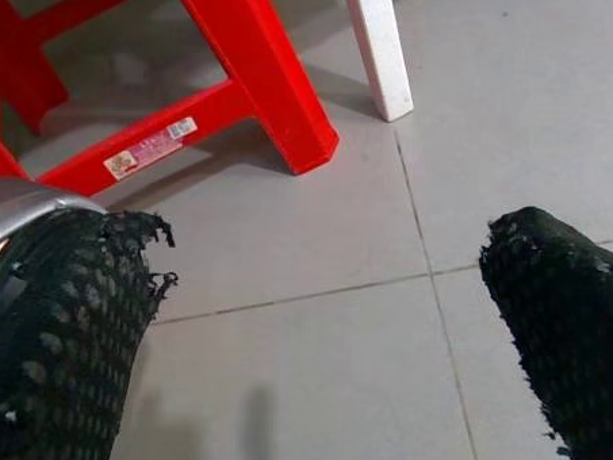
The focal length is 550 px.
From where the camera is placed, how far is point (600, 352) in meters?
0.072

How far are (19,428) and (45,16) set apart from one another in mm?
820

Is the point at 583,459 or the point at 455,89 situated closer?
the point at 583,459

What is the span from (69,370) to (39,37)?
32.18 inches

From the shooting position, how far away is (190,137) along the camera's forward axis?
1.713 ft

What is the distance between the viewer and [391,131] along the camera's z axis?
1.963ft

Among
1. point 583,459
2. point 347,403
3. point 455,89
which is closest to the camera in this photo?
point 583,459

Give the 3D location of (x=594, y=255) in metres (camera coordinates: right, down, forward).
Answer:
(0.040, 0.003, 0.081)

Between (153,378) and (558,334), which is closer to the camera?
(558,334)

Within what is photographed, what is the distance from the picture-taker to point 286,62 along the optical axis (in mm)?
511

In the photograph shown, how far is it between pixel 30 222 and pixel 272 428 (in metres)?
0.291

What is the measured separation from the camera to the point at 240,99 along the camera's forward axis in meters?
0.514

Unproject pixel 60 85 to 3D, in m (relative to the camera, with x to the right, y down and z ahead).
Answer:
(-0.372, -0.217, 0.795)

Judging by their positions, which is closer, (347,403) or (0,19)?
(347,403)

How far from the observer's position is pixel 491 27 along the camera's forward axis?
2.094 ft

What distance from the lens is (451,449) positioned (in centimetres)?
41.2

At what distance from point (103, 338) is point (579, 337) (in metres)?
0.065

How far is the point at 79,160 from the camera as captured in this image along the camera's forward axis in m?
0.496

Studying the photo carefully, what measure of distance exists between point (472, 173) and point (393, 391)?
223mm

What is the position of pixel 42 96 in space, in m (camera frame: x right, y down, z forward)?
(-0.392, -0.197, 0.780)

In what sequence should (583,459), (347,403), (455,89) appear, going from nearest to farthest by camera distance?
(583,459)
(347,403)
(455,89)

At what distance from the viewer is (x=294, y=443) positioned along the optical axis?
1.455ft
